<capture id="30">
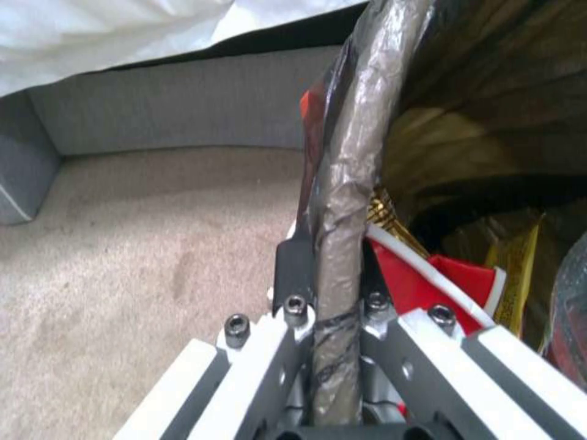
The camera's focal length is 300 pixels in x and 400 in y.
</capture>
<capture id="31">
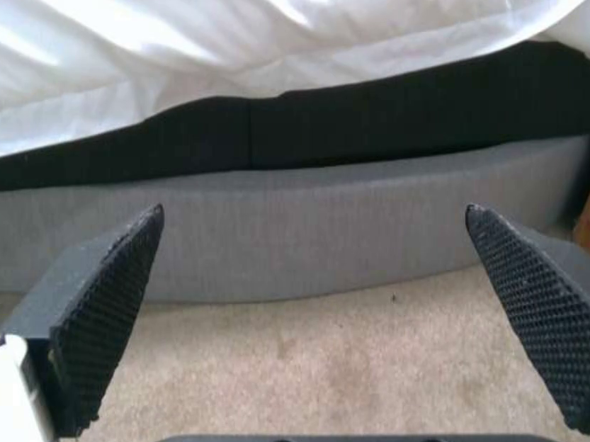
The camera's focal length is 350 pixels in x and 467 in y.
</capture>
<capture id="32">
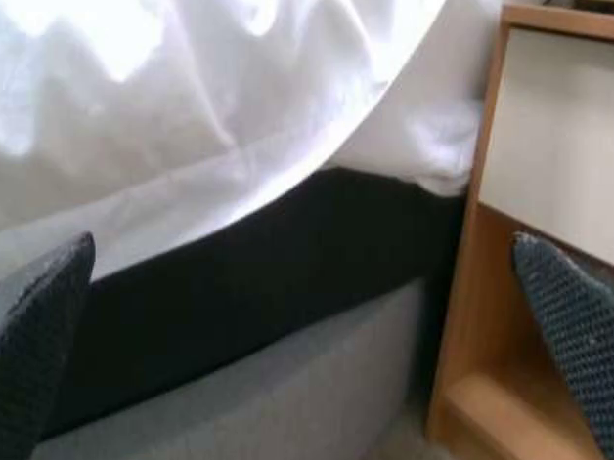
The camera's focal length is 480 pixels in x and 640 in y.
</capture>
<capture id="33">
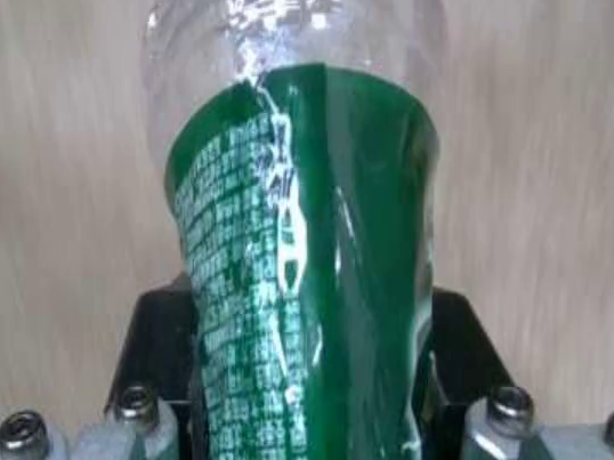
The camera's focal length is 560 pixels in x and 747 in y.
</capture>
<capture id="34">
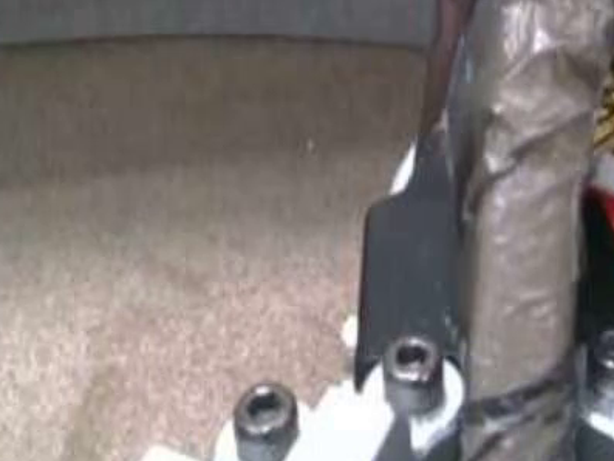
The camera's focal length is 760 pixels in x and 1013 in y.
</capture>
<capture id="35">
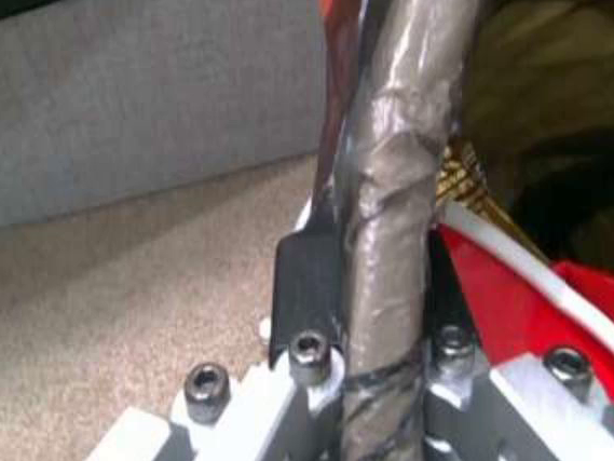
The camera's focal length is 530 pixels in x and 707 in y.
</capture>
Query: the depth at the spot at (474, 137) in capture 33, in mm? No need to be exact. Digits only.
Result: 338
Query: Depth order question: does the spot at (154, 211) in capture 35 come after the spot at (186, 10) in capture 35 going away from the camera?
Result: yes
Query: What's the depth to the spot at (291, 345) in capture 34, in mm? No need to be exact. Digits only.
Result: 480
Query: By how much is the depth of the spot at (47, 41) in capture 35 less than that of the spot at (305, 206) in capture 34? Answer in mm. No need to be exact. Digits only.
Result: 106
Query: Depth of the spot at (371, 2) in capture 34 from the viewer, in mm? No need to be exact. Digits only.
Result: 577
